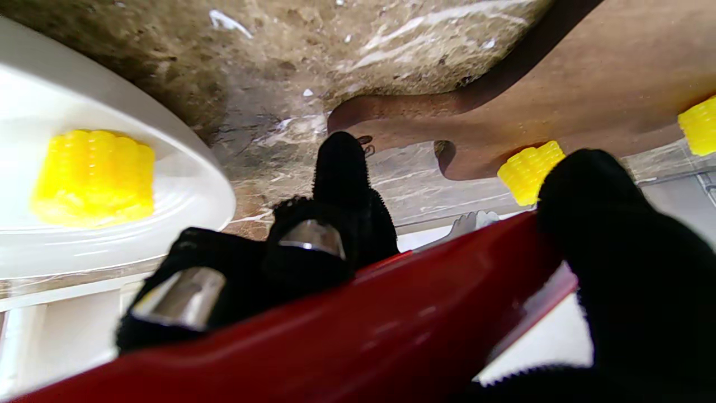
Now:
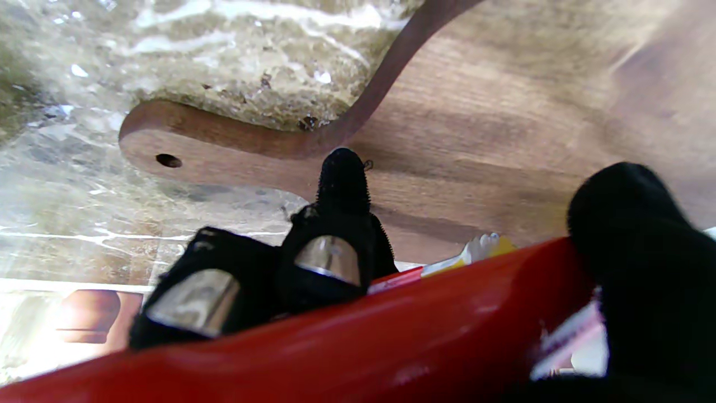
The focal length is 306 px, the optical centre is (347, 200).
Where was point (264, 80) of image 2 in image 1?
[441, 60]
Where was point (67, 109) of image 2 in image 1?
[286, 122]
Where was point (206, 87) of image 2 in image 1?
[395, 77]
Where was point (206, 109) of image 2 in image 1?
[388, 94]
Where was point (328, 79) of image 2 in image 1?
[492, 45]
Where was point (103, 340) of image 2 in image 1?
hidden
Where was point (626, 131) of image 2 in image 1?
out of view
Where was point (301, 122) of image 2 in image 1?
[458, 82]
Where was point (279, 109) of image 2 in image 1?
[444, 77]
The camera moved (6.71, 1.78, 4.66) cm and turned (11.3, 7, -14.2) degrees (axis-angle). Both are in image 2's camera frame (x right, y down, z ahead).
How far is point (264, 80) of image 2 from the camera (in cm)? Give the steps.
Same point in image 1: (441, 60)
Lens distortion: small
With the camera's turn undone = (441, 60) rotated by (-11.3, -7, 14.2) degrees = (419, 150)
Shift in x = 419 − 264 = 155 px
Pixels from centre = 419 − 347 = 72 px
Depth = (focal length × move right − pixels from centre × move ahead) / shift = (306 × 6.71 − 72 × 4.66) / 155 = (2053.26 − 335.52) / 155 = 1717.74 / 155 = 11.1 cm
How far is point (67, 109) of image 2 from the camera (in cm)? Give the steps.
Same point in image 1: (286, 122)
Lens distortion: small
With the camera's turn undone = (286, 122) rotated by (-11.3, -7, 14.2) degrees = (263, 165)
Shift in x = 263 − 67 = 196 px
Pixels from centre = 263 − 347 = -84 px
Depth = (focal length × move right − pixels from centre × move ahead) / shift = (306 × 6.71 − (-84) × 4.66) / 196 = (2053.26 − (-391.44)) / 196 = 2444.7 / 196 = 12.5 cm
